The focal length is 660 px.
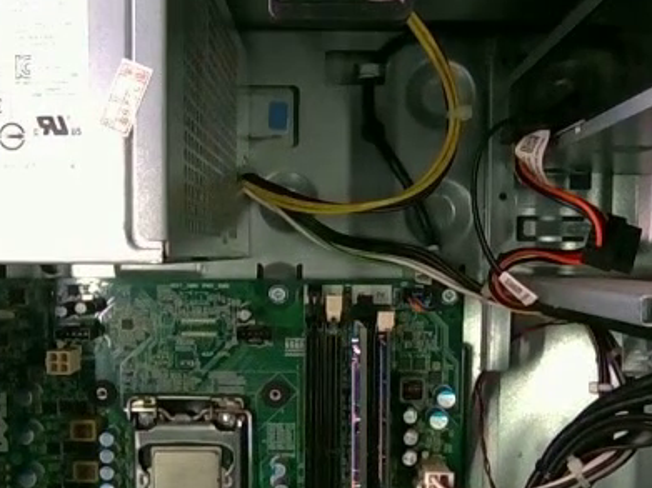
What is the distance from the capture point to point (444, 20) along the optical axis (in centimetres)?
27.7

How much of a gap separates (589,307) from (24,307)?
8.92 inches

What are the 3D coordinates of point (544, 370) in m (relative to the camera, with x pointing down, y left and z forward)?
(0.057, -0.099, 0.295)

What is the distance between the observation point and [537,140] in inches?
8.82

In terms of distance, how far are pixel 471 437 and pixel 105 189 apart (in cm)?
21.2

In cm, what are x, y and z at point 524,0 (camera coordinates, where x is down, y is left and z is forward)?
(-8.6, -7.1, 24.3)

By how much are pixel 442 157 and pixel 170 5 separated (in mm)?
124

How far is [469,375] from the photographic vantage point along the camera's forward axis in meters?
0.289

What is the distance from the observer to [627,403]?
22.1 cm

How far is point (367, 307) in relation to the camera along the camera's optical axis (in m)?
0.276

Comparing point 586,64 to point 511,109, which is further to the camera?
point 511,109

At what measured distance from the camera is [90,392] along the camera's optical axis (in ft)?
0.920

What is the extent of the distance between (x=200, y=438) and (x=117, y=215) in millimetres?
160

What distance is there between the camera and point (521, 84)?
0.893 feet

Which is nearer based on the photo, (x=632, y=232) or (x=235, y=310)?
(x=632, y=232)

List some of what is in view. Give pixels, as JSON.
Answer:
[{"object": "ram", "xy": [356, 417]}]

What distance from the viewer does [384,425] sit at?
0.272 metres

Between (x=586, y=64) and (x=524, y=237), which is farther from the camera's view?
(x=524, y=237)
